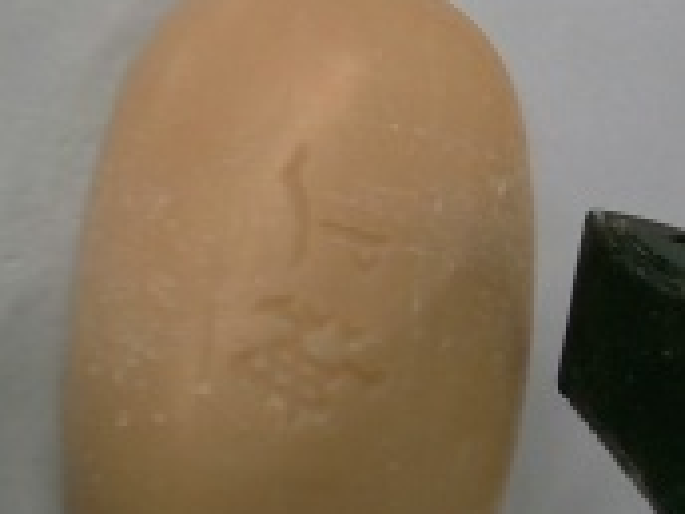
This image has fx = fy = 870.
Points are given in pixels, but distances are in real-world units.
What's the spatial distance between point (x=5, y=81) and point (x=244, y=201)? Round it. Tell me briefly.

Roughly 5 centimeters in a straight line.

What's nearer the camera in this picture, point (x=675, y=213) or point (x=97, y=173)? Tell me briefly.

Point (x=97, y=173) is in front.

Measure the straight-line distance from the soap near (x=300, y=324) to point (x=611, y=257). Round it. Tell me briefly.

roughly 3 centimeters

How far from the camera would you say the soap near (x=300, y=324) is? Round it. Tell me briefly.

It's 10 centimeters away.

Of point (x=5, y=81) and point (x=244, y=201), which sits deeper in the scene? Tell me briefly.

Point (x=5, y=81) sits farther back.

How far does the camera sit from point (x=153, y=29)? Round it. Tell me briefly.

It's about 13 centimeters away.

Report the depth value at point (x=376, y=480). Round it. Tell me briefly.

Roughly 10 centimeters from the viewpoint.

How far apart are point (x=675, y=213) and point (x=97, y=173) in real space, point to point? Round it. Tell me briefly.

9 centimeters

